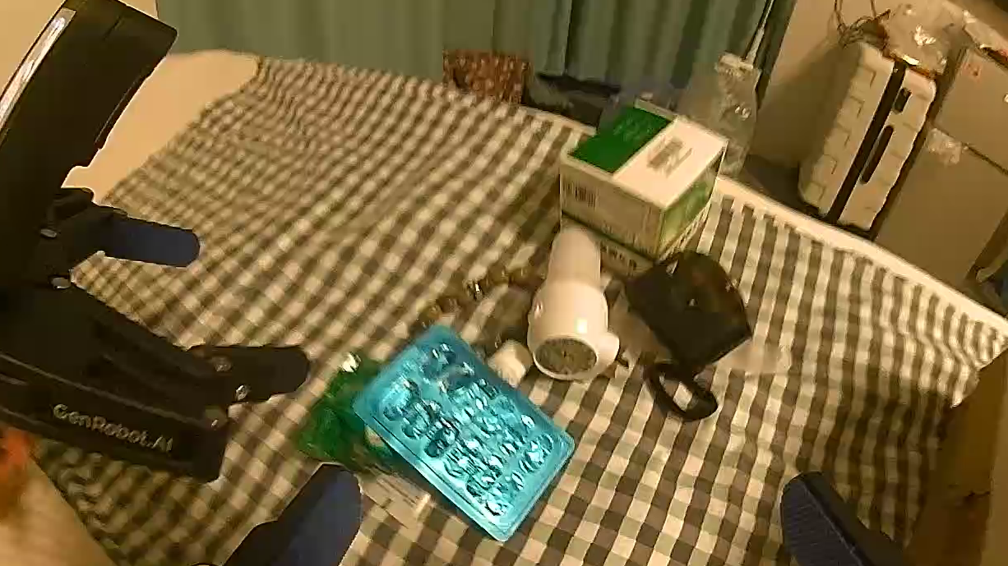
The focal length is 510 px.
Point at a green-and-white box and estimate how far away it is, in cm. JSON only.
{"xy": [640, 179], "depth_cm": 29.0}
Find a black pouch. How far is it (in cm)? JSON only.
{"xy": [689, 308], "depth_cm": 28.8}
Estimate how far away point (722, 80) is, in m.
1.286
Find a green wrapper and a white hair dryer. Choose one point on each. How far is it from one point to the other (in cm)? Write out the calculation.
Green wrapper: pixel (330, 421), depth ≈ 22.9 cm
White hair dryer: pixel (569, 312), depth ≈ 26.4 cm
Offset in the image plane ≈ 13.0 cm
Depth offset = 26.4 - 22.9 = 3.5 cm
Straight-line distance = sqrt(offset in the image plane^2 + depth offset^2) = sqrt(13.0^2 + 3.5^2) = 13.5 cm
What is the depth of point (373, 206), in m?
0.352
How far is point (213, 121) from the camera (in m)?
0.418
